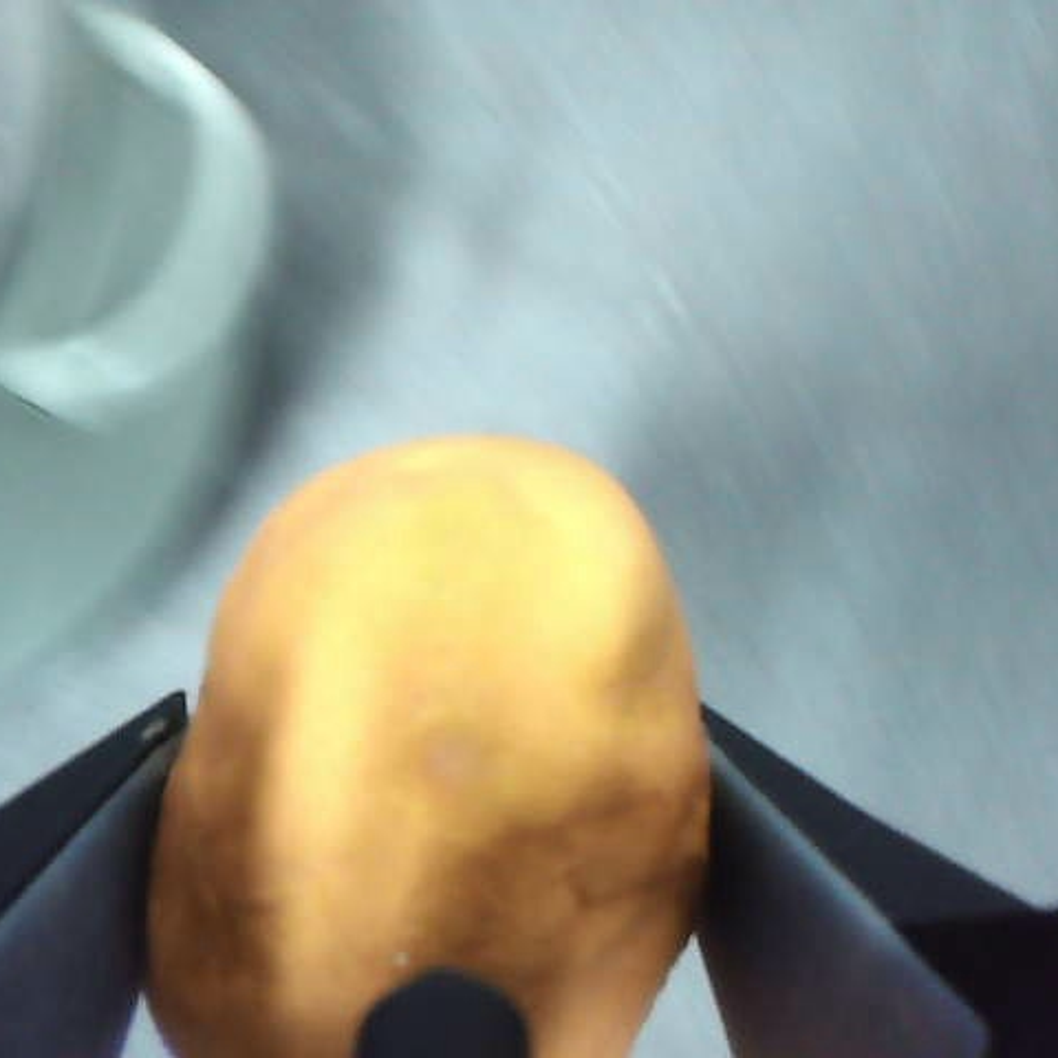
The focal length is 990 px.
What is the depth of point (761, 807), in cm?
9.9
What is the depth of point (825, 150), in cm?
29.8
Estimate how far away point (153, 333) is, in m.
0.180
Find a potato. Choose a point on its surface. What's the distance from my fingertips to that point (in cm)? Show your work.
Where the fingertips would meet: pixel (426, 717), depth ≈ 13.4 cm
Potato: pixel (433, 730), depth ≈ 8.5 cm
Forward = object depth − fingertip depth = 8.5 − 13.4 = -4.9 cm
Right of the fingertips ≈ 0.1 cm
Down from the fingertips ≈ -0.8 cm
Straight-line distance = √(forward² + right² + down²) = √((-4.9)² + 0.1² + (-0.8)²) = 5.0 cm
